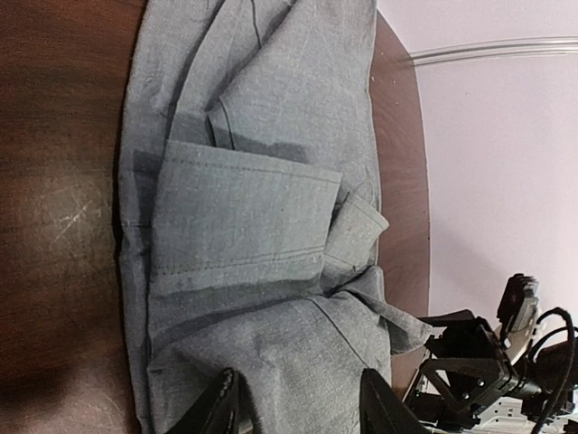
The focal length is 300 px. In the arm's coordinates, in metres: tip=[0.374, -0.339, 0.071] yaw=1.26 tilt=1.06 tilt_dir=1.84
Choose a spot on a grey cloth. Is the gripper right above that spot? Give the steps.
Grey cloth: pixel (254, 223)
Spot straight below the gripper: (261, 371)
Gap right in the image ~ 0.022 m (measured in the arm's xy plane; from this camera angle, the point appears left of the landing spot)
Gap up in the image ~ 0.057 m
Image right, in the arm's axes = (cos(yaw), sin(yaw)) = (cos(1.26), sin(1.26)) = (0.306, 0.952)
Image up, in the arm's axes = (-sin(yaw), cos(yaw)) = (-0.952, 0.306)
Move = gap right * image right + gap up * image up = 0.022 * (0.306, 0.952) + 0.057 * (-0.952, 0.306) = (-0.048, 0.038) m
Goal = tip + move = (0.374, -0.339) + (-0.048, 0.038) = (0.326, -0.301) m
Length of the move = sqrt((-0.048)**2 + 0.038**2) = 0.061 m
Lined up (within 0.02 m)? 0.061 >= 0.02, so no
